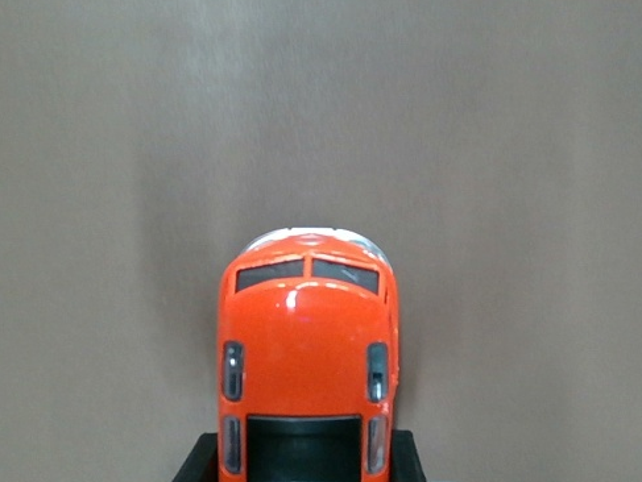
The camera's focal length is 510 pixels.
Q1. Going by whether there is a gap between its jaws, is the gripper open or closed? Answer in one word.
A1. Open

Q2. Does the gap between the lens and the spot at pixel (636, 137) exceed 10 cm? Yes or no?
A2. yes

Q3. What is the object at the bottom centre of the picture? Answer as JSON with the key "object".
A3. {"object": "orange toy vehicle"}

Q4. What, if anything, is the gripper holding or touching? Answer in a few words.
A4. An orange toy vehicle

